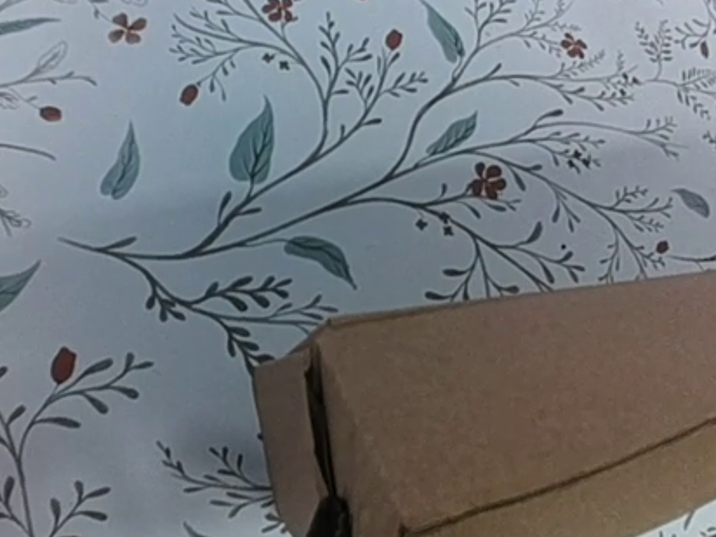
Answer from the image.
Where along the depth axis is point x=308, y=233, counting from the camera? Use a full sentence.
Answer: Relative to the camera, point x=308, y=233 sits at a depth of 7.8 in.
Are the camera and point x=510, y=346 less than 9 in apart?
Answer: Yes
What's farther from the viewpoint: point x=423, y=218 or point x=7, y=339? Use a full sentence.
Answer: Of point x=423, y=218 and point x=7, y=339, the more remote from the camera is point x=423, y=218.
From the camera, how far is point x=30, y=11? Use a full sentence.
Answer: The camera depth at point x=30, y=11 is 7.2 in.
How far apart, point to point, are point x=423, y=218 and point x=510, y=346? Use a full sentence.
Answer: The distance from point x=423, y=218 to point x=510, y=346 is 4.4 in.
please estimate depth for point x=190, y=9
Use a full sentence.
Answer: Looking through the camera, point x=190, y=9 is about 7.8 in away.
